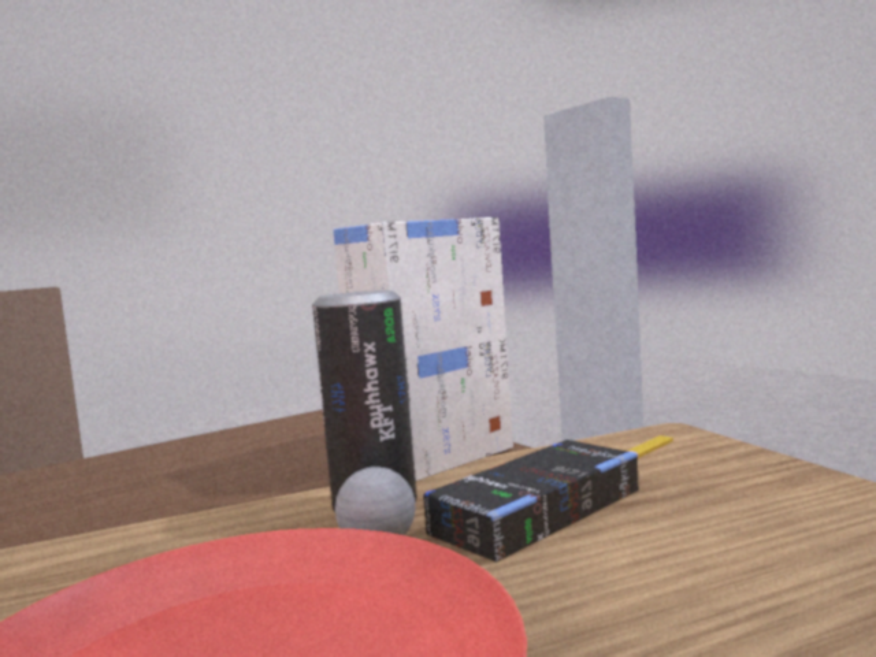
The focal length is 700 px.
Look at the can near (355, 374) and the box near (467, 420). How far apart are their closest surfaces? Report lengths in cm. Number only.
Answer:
1.6
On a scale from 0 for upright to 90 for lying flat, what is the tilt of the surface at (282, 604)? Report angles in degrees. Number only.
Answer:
90
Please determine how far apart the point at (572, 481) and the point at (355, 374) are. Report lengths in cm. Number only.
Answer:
13.5
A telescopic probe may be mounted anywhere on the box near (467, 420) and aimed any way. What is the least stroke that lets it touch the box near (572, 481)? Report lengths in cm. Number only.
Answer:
7.3
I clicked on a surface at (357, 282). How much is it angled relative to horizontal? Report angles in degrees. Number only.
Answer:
90
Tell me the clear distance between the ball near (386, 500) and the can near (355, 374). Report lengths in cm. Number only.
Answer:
0.9
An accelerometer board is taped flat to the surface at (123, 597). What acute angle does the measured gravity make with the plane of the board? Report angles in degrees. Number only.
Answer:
54
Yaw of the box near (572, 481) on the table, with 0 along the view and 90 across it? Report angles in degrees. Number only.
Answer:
49
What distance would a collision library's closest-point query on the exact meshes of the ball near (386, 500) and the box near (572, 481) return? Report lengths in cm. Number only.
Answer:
0.6
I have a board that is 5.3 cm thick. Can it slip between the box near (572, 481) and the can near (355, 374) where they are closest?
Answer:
No.
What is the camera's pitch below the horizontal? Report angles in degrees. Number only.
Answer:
7
